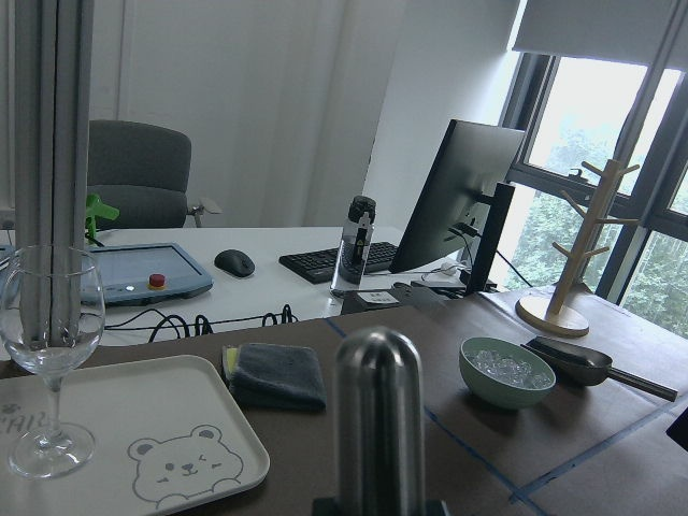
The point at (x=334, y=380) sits 0.12m from the camera.
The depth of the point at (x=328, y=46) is 2.52m.
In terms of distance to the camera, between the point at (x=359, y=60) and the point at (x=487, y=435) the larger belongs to the point at (x=359, y=60).
